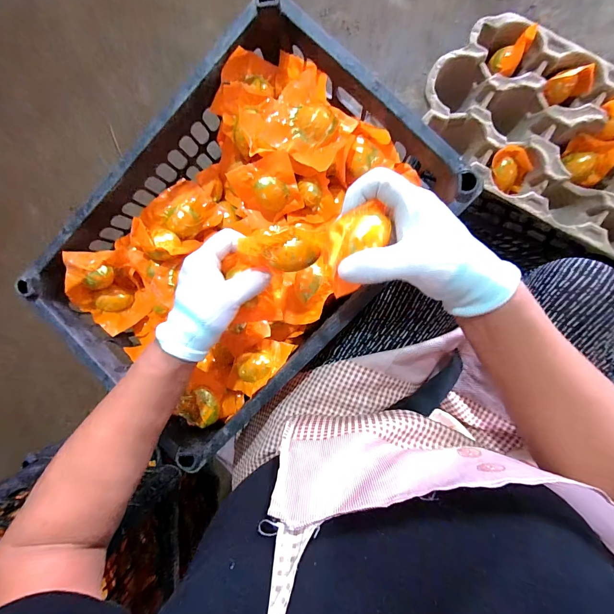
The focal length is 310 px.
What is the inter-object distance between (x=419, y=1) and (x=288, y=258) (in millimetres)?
903

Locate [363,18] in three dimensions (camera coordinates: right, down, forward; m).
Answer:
(0.138, -0.715, 0.774)

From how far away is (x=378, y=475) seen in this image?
0.718ft

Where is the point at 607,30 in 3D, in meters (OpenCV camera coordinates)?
(0.700, -0.646, 0.748)

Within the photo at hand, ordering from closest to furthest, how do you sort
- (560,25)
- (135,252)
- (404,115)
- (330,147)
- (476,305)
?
(476,305) < (404,115) < (330,147) < (135,252) < (560,25)

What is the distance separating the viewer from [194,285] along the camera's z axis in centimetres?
28.9

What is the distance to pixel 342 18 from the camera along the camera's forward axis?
2.506ft

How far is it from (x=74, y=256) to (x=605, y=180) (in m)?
0.772

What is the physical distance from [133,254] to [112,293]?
63 mm

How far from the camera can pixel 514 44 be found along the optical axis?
434 mm

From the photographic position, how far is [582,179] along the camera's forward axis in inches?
19.17

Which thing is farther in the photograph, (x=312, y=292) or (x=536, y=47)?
(x=536, y=47)

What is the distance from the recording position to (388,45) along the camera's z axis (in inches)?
30.65

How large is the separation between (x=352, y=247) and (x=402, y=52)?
0.808 metres

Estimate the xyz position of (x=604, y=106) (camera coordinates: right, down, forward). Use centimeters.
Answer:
(40.6, -27.4, 43.8)

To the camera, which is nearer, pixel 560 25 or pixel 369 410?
pixel 369 410

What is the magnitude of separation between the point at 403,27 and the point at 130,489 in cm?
107.2

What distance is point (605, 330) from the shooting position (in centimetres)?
32.3

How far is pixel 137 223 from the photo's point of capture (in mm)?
380

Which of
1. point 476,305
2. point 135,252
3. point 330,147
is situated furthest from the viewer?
point 135,252

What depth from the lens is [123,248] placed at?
41.0 centimetres

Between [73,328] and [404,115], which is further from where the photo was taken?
[73,328]

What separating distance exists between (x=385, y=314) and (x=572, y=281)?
0.201 m
